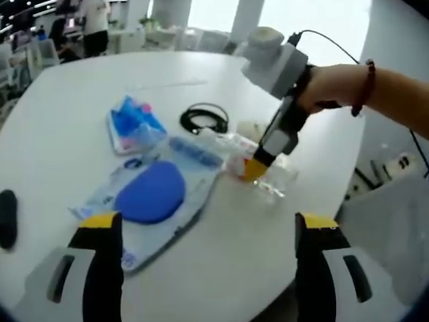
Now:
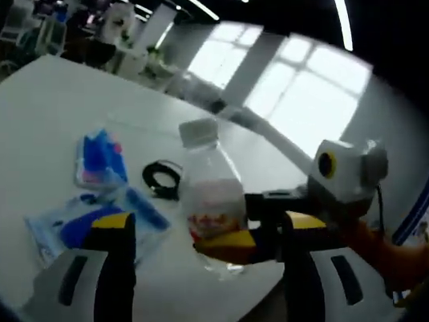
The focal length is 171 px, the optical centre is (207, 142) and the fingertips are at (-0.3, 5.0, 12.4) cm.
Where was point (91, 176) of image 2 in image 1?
[129, 141]
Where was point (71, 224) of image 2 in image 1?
[121, 194]
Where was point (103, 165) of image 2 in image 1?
[137, 127]
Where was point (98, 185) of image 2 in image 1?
[137, 147]
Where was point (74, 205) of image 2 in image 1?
[120, 175]
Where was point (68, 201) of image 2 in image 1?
[112, 174]
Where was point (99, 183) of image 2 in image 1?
[138, 145]
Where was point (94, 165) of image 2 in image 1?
[128, 130]
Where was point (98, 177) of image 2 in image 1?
[135, 139]
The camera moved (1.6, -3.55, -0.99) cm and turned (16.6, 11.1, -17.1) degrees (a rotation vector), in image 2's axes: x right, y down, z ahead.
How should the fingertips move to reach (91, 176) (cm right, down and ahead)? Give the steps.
Same point in image 1: (129, 141)
Lens distortion: too large to triangulate
Depth by eye ≈ 24.5 cm
Right of the camera ≈ -20.3 cm
Down from the camera ≈ 5.9 cm
Offset = (right, down, depth) − fingertips = (-20.3, 5.9, 24.5) − (-0.3, 5.0, 12.4) = (-20.0, 0.9, 12.1) cm
Between the fingers? no
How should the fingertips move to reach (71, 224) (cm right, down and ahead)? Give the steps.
Same point in image 1: (121, 194)
Lens distortion: too large to triangulate
Depth by eye ≈ 15.5 cm
Right of the camera ≈ -18.3 cm
Down from the camera ≈ 11.0 cm
Offset = (right, down, depth) − fingertips = (-18.3, 11.0, 15.5) − (-0.3, 5.0, 12.4) = (-18.0, 6.0, 3.1) cm
Between the fingers? no
